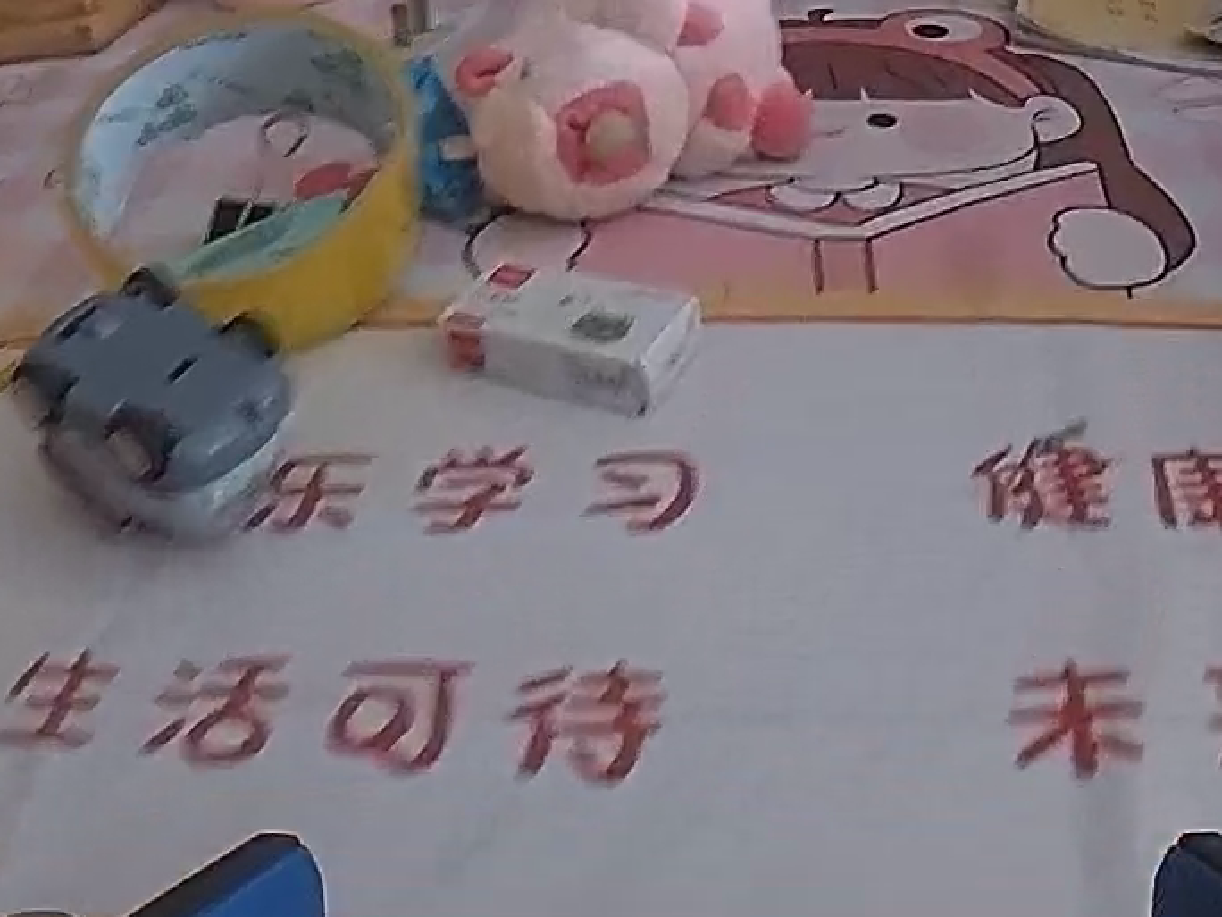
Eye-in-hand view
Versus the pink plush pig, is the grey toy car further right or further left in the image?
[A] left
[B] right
[A] left
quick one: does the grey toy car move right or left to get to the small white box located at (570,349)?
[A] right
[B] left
[A] right
